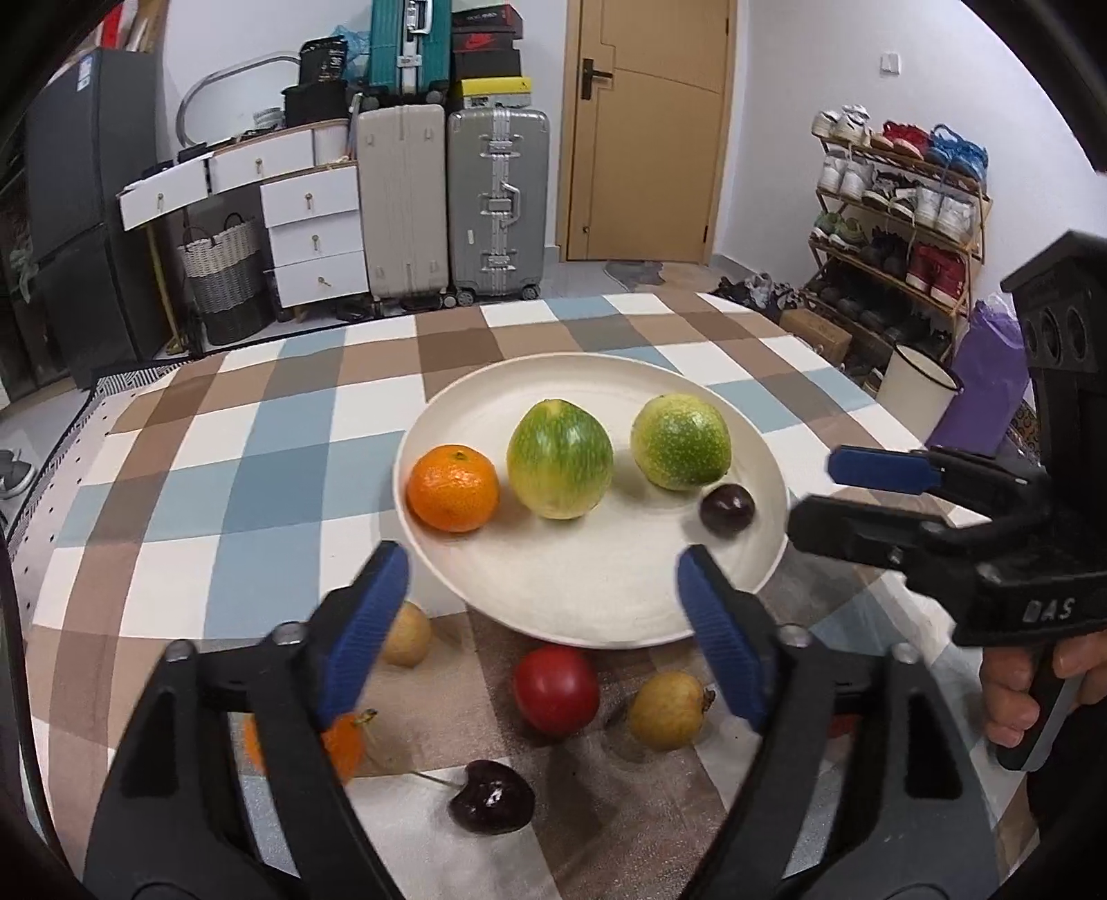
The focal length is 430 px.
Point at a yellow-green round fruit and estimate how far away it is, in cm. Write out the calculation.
Position in the image: (561, 461)
Opposite edges: (527, 508), (591, 414)
Apparent span = sqrt((591 - 527)^2 + (508 - 414)^2) = 114 px
True span ≈ 5.5 cm
Distance from the camera = focal length * true span / apparent span = 430 * 5.5 / 114 = 20.7 cm
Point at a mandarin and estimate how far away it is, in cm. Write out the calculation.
Position in the image: (454, 489)
Opposite edges: (407, 477), (498, 501)
Apparent span = sqrt((498 - 407)^2 + (501 - 477)^2) = 94 px
True span ≈ 4.7 cm
Distance from the camera = focal length * true span / apparent span = 430 * 4.7 / 94 = 21.5 cm
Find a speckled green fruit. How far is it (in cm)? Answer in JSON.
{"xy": [682, 452], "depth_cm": 22.1}
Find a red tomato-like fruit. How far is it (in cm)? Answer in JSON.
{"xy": [555, 689], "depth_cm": 13.5}
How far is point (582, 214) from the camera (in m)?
2.143
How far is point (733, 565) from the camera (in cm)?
20.5
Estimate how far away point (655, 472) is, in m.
0.235
